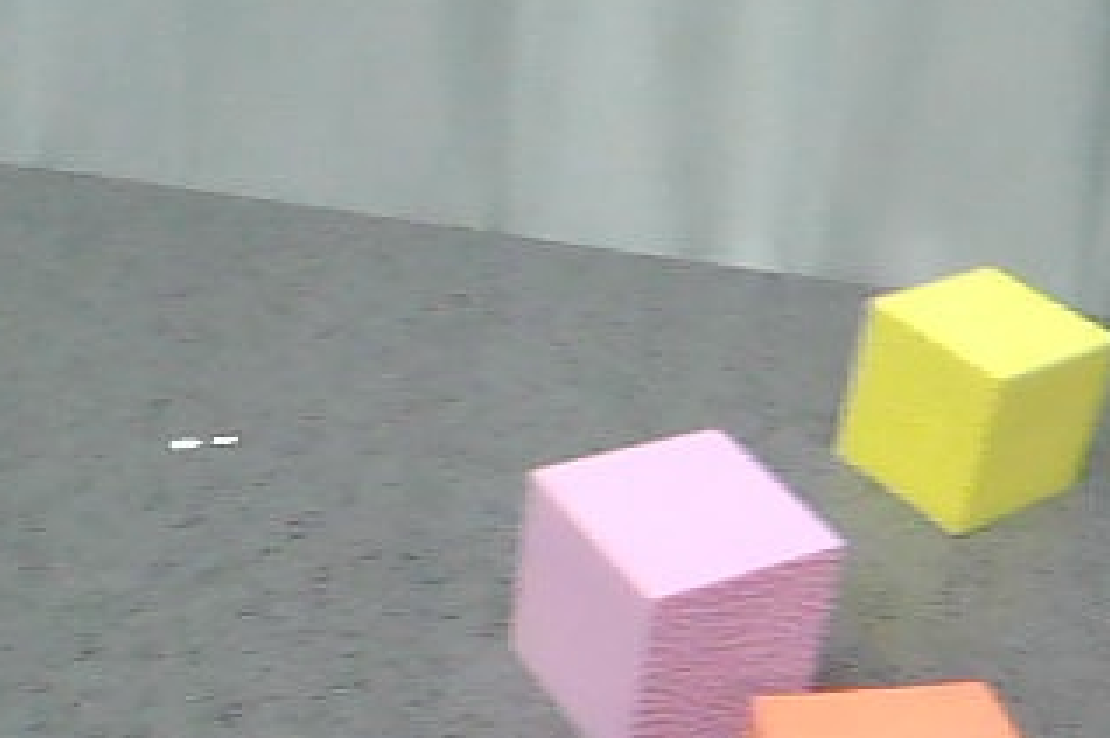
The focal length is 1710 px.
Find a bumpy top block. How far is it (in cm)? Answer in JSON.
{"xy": [978, 389], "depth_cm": 53.3}
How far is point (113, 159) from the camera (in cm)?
66.0
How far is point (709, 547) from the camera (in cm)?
42.8
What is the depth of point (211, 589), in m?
0.477
